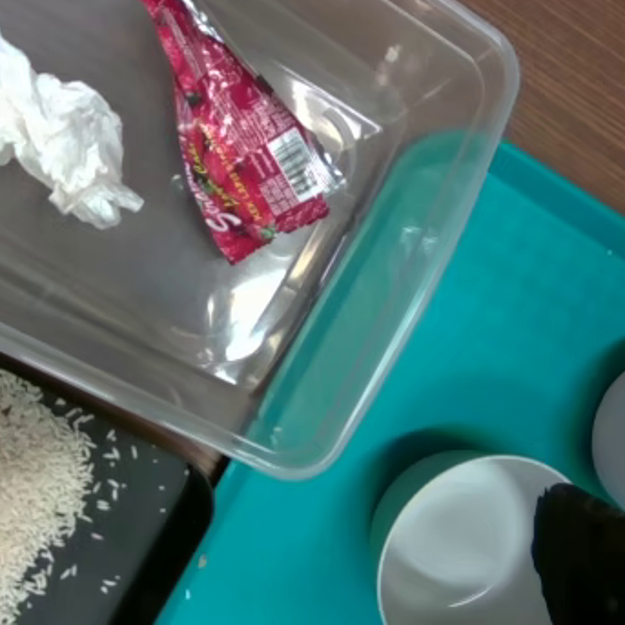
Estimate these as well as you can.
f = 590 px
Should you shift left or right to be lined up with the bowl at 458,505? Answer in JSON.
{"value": "right"}
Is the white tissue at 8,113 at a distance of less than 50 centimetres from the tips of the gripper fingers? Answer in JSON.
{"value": true}
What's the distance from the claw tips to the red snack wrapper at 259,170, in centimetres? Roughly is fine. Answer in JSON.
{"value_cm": 21}
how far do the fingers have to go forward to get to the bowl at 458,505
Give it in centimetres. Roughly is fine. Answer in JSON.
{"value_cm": 18}
